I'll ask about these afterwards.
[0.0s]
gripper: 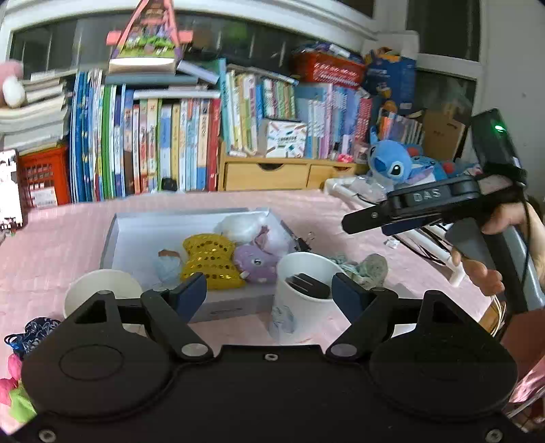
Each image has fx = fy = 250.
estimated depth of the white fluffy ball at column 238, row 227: 39.2 cm
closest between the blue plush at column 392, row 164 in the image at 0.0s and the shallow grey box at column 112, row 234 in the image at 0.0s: The shallow grey box
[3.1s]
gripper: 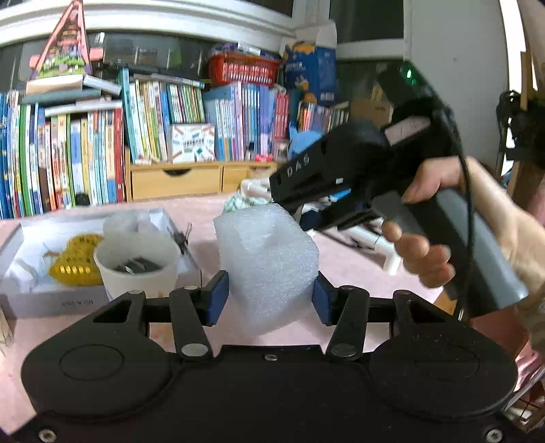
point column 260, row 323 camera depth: 12.8 cm
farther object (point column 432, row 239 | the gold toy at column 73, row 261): The gold toy at column 73, row 261
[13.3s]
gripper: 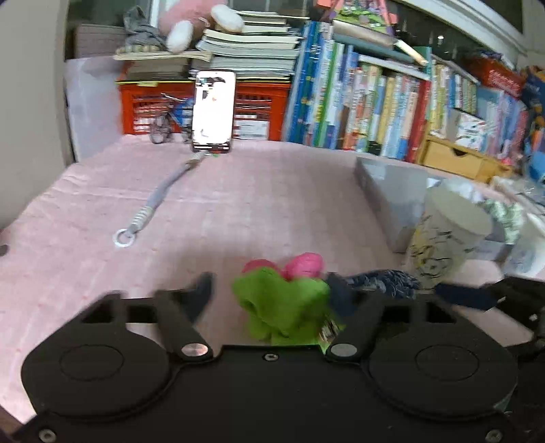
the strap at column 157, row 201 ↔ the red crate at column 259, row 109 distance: 31.4 cm
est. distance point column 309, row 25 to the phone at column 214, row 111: 27.6 cm
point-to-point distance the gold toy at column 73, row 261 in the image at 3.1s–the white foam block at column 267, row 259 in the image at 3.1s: 26.4 cm
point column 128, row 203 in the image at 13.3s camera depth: 28.6 cm
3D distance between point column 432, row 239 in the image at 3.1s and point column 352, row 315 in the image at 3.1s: 9.1 cm
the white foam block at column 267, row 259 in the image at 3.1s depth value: 12.2 cm
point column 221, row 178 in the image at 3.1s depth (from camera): 67.0 cm
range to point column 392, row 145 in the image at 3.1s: 14.2 cm
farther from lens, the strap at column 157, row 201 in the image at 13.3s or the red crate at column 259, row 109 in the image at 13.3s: The red crate
